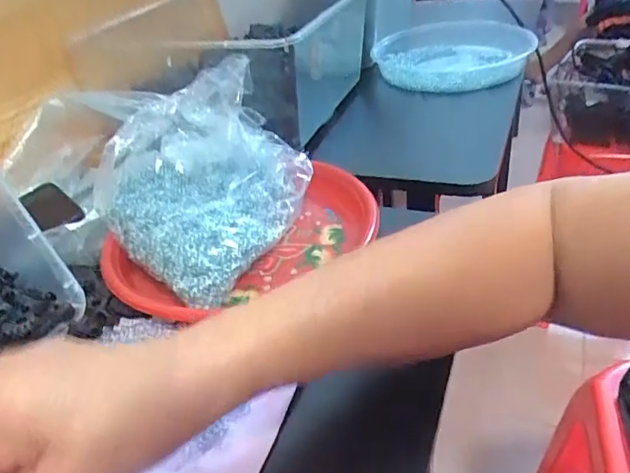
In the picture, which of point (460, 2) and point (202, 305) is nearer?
point (202, 305)

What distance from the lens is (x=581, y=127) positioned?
1120 millimetres

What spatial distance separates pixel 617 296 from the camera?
295mm

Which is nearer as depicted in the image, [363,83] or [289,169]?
[289,169]

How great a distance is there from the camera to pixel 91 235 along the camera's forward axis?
1.607 feet

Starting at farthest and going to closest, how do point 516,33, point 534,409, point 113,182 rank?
1. point 534,409
2. point 516,33
3. point 113,182

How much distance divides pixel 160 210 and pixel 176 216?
19 millimetres

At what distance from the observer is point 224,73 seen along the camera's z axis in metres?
0.47

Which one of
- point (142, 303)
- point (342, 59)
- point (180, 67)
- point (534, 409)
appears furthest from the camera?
point (534, 409)

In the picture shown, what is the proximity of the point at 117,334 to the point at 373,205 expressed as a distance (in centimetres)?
25.0

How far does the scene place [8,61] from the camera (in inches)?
20.98

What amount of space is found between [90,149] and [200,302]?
324 millimetres

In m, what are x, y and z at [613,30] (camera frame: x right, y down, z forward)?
(1.173, -0.808, 2.093)

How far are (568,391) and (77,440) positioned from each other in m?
1.13

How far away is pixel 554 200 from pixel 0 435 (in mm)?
283

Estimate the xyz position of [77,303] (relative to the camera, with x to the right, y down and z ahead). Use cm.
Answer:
(-18.4, 5.2, 41.1)

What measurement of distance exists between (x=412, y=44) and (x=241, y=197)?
0.52 m

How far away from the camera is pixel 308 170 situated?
1.663ft

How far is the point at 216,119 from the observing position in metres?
0.52

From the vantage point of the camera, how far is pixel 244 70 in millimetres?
467

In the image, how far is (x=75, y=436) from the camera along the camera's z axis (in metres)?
0.21

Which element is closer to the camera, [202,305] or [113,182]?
[202,305]

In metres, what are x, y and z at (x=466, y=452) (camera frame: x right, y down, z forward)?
(0.311, 0.443, 1.091)
